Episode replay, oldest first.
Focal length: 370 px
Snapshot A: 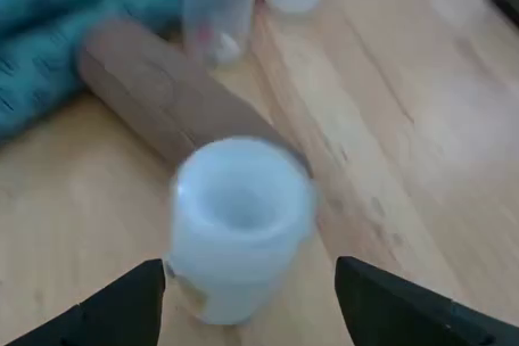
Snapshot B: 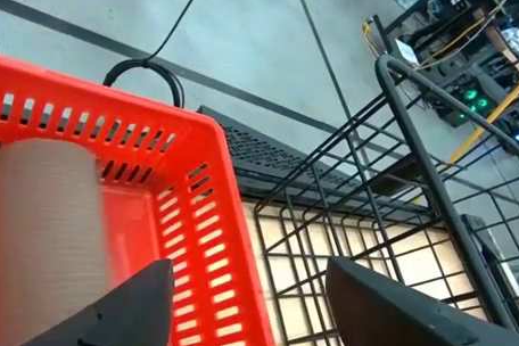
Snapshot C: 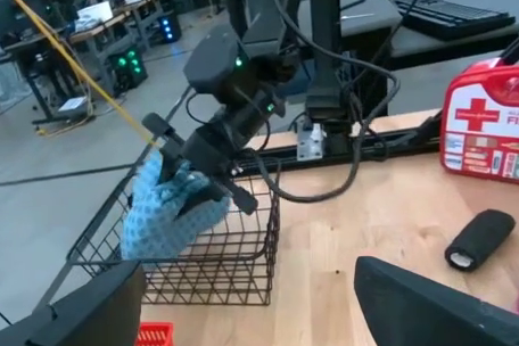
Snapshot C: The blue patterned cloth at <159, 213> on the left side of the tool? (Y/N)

Y.

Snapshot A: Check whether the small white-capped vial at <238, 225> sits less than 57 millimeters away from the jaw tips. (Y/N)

Y.

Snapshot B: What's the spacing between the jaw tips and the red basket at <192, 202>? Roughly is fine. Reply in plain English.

Measured at the fingertips, my distance to the red basket at <192, 202> is 75 millimeters.

